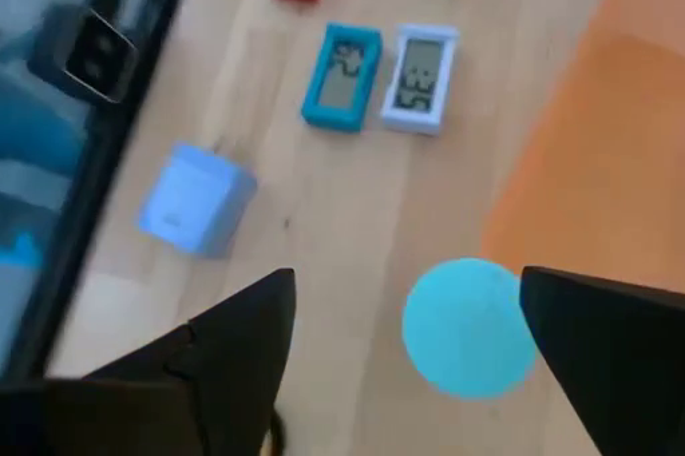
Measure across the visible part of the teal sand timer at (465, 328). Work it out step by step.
True size ≈ 4.4 cm
Edge pixels: (449, 261), (483, 399)
Size in the image = √((483 − 449)² + (399 − 261)²) = 142 px
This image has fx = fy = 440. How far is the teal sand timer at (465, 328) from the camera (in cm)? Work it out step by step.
Depth = focal length × true size / size in the image = 440 × 4.4 / 142 = 13.6 cm
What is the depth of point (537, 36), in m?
0.264
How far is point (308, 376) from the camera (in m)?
0.236
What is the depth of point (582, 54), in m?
0.257
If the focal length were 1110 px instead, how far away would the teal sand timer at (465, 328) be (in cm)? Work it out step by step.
Depth = focal length × true size / size in the image = 1110 × 4.4 / 142 = 34.4 cm
